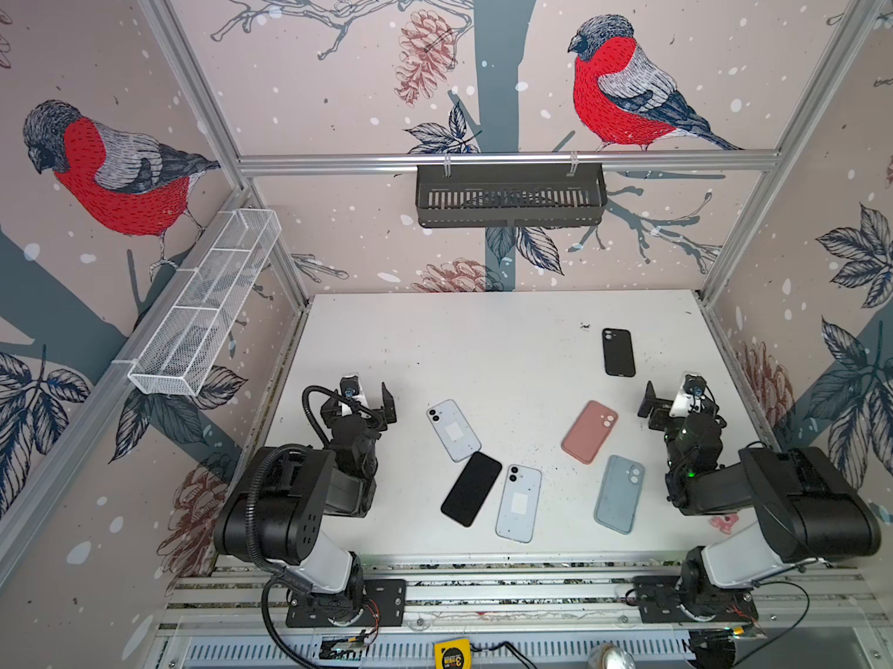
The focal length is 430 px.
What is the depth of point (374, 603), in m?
0.74
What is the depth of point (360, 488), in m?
0.69
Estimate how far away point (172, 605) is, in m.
0.76
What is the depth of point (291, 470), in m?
0.54
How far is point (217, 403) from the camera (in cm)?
91.1
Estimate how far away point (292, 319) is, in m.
1.26
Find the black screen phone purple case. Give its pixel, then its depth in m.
(467, 497), 0.878 m
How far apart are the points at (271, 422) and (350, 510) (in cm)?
44.3
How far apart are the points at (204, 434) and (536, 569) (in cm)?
71.4
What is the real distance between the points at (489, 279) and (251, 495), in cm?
90.2
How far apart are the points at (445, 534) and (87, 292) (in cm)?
70.6
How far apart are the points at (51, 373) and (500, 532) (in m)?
0.74
